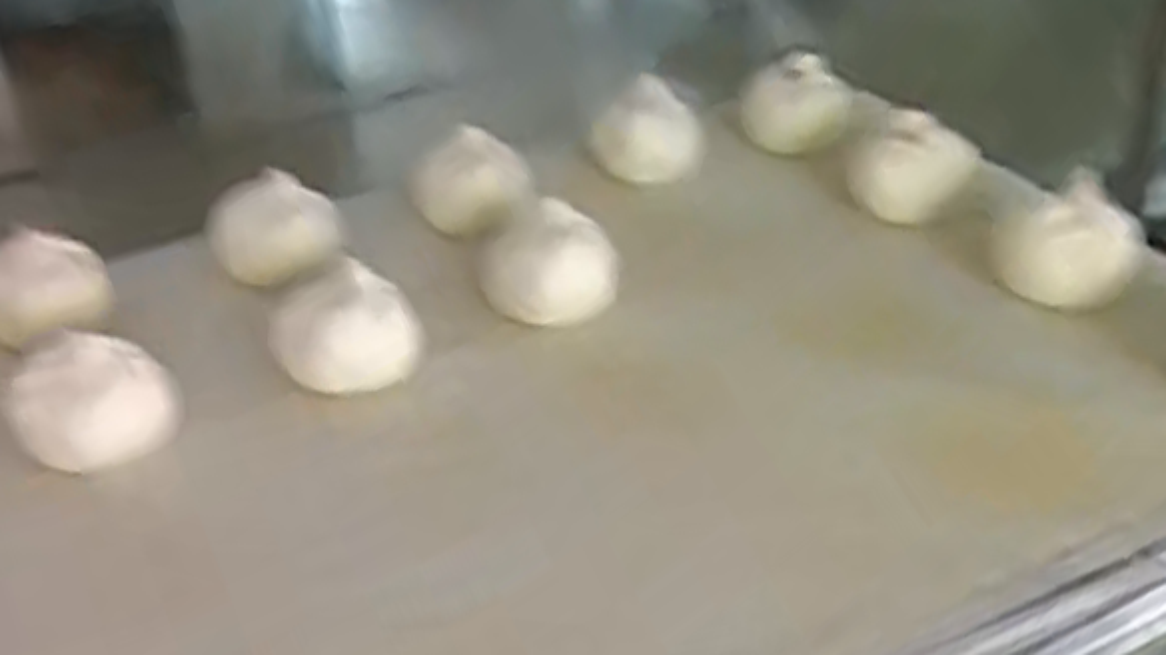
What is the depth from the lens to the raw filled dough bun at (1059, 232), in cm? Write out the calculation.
Edges: (1008, 288), (1128, 211)
True size parallel to the image plane ≈ 6.2 cm
Size in pixels = sqrt((1128 - 1008)^2 + (288 - 211)^2) = 143 px
Focal length ≈ 1240 px
Distance from the camera = focal length * true size / size in pixels = 1240 * 6.2 / 143 = 53.8 cm
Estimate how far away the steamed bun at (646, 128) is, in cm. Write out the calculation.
Edges: (616, 96), (693, 172)
True size parallel to the image plane ≈ 6.0 cm
Size in pixels = sqrt((693 - 616)^2 + (172 - 96)^2) = 108 px
Distance from the camera = focal length * true size / size in pixels = 1240 * 6.0 / 108 = 68.9 cm
